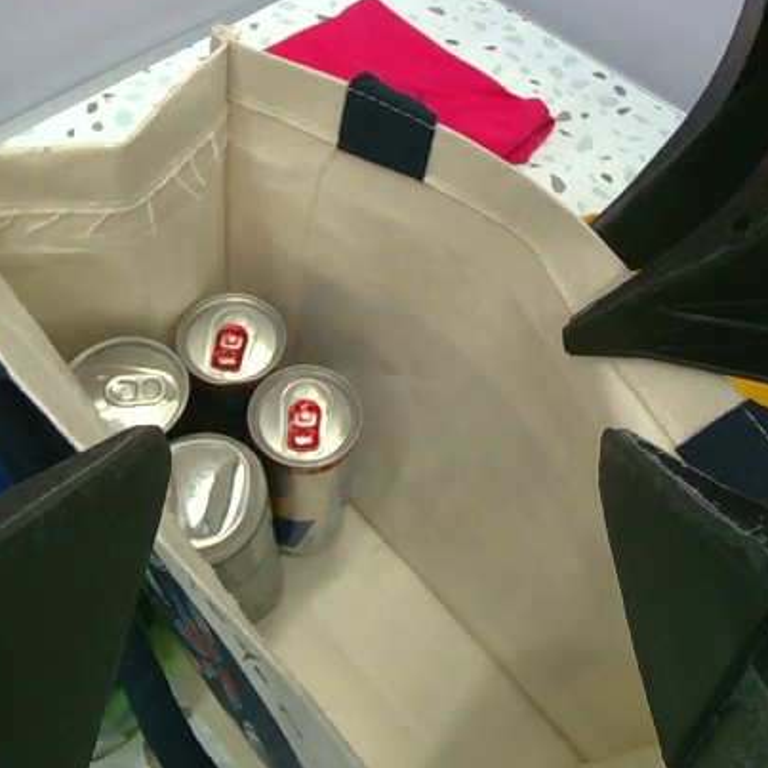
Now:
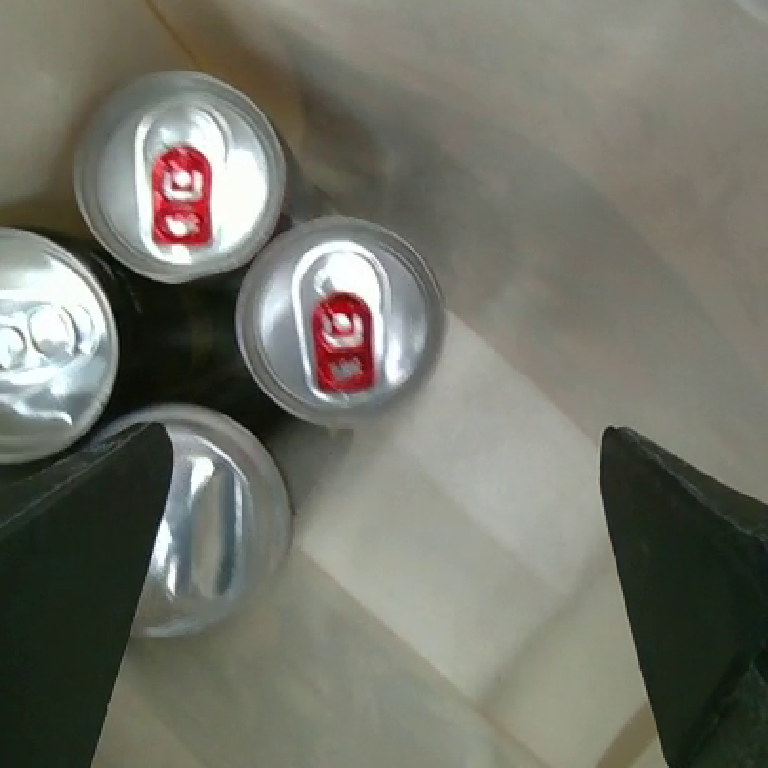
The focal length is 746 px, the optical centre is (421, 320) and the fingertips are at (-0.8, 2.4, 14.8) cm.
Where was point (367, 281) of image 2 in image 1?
[323, 398]
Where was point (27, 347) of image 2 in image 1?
[138, 393]
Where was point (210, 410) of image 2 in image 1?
[230, 436]
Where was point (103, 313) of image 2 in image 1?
[182, 386]
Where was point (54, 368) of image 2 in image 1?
[149, 405]
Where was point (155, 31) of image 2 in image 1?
[229, 282]
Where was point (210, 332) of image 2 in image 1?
[228, 416]
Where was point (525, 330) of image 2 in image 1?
[407, 520]
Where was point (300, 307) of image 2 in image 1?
[283, 403]
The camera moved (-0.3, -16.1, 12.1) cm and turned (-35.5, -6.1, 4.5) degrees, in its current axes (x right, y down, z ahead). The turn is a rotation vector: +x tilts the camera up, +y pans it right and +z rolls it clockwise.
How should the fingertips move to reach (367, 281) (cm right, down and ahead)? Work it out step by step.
Match in image 1: (323, 398)
Lens distortion: small
Corrected for the turn = (323, 398) rotated by (35.5, 6.1, -4.5) degrees = (385, -95)
Disparity in y = -95 − 281 = -376 px
Pixels from centre = -95 − 320 = -415 px
Depth = (focal length × move down − pixels from centre × move ahead) ÷ disparity = (746 × (-16.1) − (-415) × 12.1) ÷ (-376) = (-12010.6 − (-5021.5)) ÷ (-376) = -6989.1 ÷ (-376) = 18.6 cm
Right of the camera = (x − centre x) × depth ÷ focal length = (367 − 421) × 18.6 ÷ 746 = -1.3 cm
Down from the camera = (y − centre y) × depth ÷ focal length = (281 − 320) × 18.6 ÷ 746 = -1.0 cm
Offset = (right, down, depth) − fingertips = (-1.3, -1.0, 18.6) − (-0.8, 2.4, 14.8) = (-0.5, -3.4, 3.8) cm
Between the fingers? no
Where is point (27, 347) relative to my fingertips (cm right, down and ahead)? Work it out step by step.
Match in image 1: (138, 393)
Lens distortion: small
Corrected for the turn = (138, 393) rotated by (35.5, 6.1, -4.5) degrees = (184, -79)
Disparity in y = -79 − 347 = -426 px
Pixels from centre = -79 − 320 = -399 px
Depth = (focal length × move down − pixels from centre × move ahead) ÷ disparity = (746 × (-16.1) − (-399) × 12.1) ÷ (-426) = (-12010.6 − (-4827.9)) ÷ (-426) = -7182.7 ÷ (-426) = 16.9 cm
Right of the camera = (x − centre x) × depth ÷ focal length = (27 − 421) × 16.9 ÷ 746 = -8.9 cm
Down from the camera = (y − centre y) × depth ÷ focal length = (347 − 320) × 16.9 ÷ 746 = 0.6 cm
Offset = (right, down, depth) − fingertips = (-8.9, 0.6, 16.9) − (-0.8, 2.4, 14.8) = (-8.1, -1.8, 2.1) cm
Between the fingers? no
